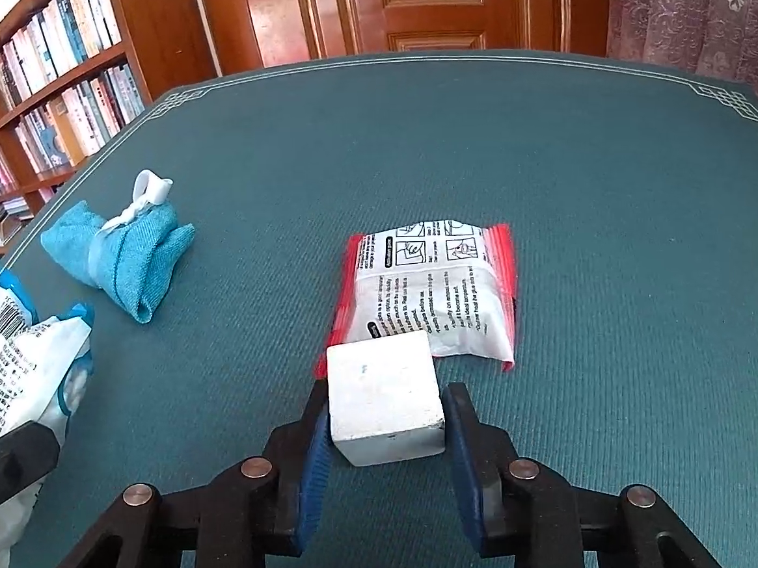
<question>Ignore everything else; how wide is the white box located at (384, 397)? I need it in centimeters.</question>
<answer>3.0 cm</answer>
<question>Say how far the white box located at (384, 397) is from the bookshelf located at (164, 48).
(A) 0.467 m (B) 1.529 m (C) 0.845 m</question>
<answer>C</answer>
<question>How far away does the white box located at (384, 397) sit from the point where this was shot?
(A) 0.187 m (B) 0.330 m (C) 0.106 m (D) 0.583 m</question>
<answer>C</answer>
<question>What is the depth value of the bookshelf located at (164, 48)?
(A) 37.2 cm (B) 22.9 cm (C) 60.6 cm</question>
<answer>C</answer>
